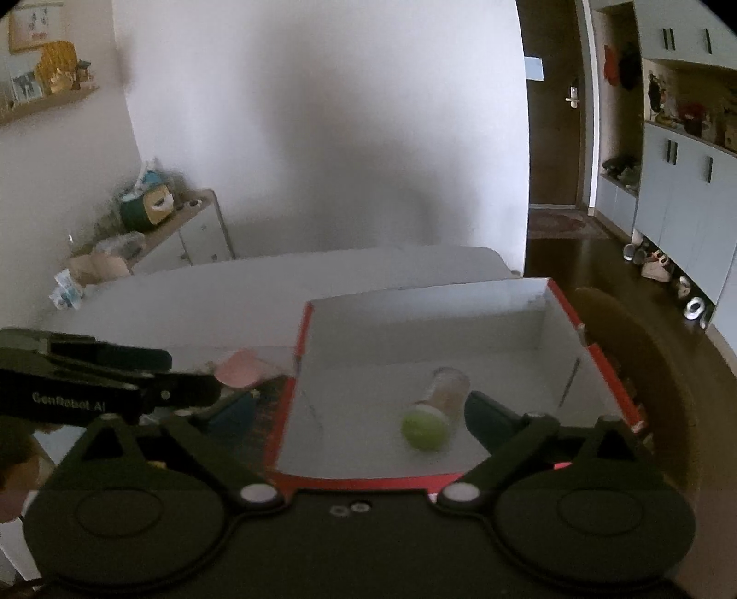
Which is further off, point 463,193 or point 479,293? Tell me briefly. Point 463,193.
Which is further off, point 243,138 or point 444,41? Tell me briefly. Point 243,138.
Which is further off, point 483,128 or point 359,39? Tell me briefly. Point 483,128.
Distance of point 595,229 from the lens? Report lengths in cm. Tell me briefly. Roughly 204.5 cm.
